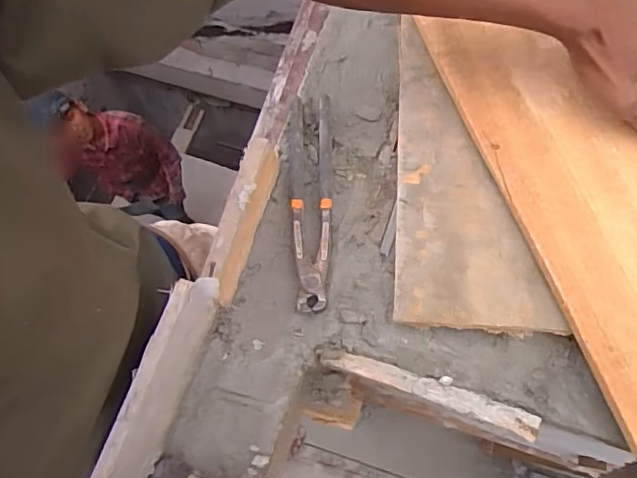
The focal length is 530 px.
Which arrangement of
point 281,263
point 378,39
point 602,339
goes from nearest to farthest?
point 602,339 → point 281,263 → point 378,39

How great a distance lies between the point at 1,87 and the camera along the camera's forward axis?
25.2 centimetres

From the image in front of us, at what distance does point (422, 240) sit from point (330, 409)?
0.301 m

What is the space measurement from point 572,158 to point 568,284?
0.119 m

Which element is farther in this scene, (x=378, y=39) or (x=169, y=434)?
(x=378, y=39)

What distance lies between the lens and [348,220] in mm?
524

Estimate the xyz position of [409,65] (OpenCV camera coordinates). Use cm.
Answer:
(9.2, -17.6, 53.5)

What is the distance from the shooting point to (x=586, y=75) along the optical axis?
1.452ft

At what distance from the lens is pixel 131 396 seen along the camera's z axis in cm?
37.5

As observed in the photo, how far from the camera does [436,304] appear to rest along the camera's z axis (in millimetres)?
461

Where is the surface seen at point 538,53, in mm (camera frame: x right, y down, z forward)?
(210, -177, 498)

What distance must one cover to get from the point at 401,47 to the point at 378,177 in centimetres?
13.9

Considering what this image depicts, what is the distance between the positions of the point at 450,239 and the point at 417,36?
0.719 ft

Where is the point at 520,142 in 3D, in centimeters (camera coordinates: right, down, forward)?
(18.5, -8.8, 47.8)

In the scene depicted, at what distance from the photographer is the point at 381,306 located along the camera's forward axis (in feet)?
1.625

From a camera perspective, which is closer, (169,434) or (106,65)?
(106,65)

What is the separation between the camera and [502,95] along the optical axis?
0.490m

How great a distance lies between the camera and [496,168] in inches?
18.33

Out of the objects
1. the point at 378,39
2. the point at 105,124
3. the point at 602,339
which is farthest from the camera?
the point at 105,124

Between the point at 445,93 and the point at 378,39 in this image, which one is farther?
the point at 378,39

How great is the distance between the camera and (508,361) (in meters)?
0.470

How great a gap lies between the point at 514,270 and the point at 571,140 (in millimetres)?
133

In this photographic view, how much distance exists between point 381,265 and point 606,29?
277mm
